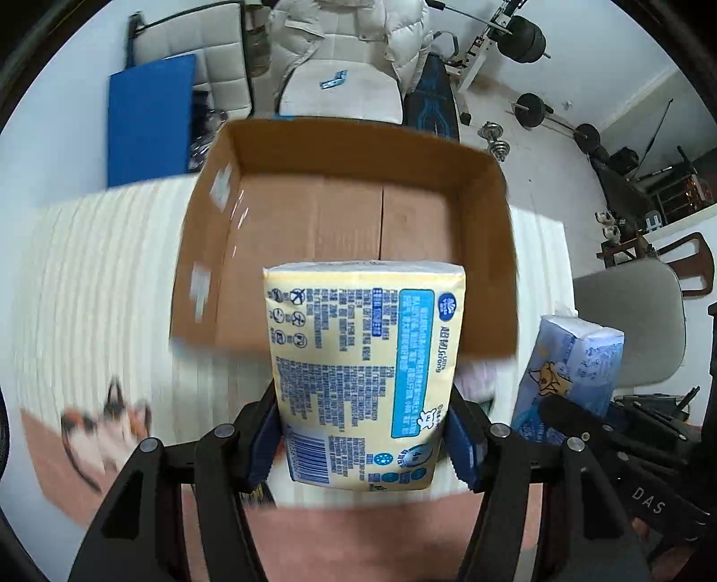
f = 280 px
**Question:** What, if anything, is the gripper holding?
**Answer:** A plastic-wrapped package with printed text.

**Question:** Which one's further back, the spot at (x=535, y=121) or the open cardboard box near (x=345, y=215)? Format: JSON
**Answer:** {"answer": "spot at (x=535, y=121)"}

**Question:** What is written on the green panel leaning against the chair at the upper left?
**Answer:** The panel is blue, and no writing is visible on it.

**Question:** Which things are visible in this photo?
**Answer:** Wrapped packages, a cardboard box, chairs, a white puffer jacket, barbells, a blue panel and black gripper parts are visible.

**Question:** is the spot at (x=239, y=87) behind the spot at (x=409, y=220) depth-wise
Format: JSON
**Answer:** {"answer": true}

